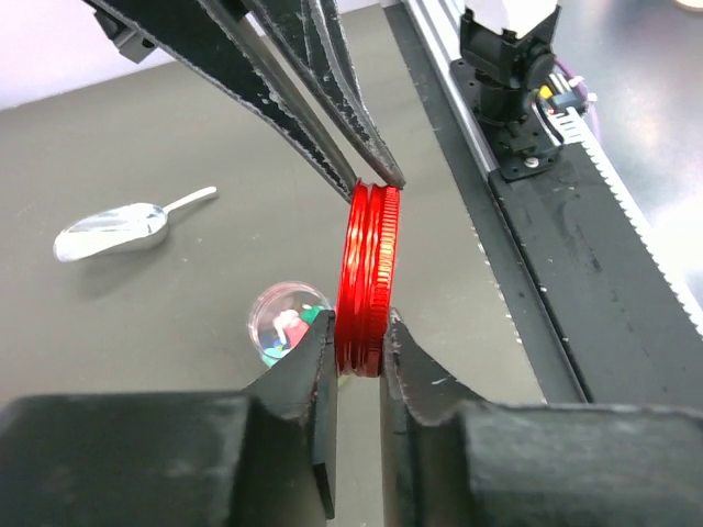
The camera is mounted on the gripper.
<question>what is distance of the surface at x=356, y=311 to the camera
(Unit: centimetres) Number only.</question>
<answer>11.1</answer>
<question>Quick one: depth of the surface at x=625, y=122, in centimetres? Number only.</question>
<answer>49.8</answer>
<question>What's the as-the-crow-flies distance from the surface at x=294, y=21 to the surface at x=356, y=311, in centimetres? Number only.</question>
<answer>7.1</answer>
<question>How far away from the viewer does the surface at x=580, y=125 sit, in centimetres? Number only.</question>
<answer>50.3</answer>
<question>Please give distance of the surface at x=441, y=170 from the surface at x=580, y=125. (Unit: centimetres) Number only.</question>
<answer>17.4</answer>
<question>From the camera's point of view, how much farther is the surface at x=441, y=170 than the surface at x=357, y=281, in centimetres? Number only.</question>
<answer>39.5</answer>
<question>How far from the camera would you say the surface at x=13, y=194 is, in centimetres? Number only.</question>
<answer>57.3</answer>
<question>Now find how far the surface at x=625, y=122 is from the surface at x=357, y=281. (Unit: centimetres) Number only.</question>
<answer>52.8</answer>
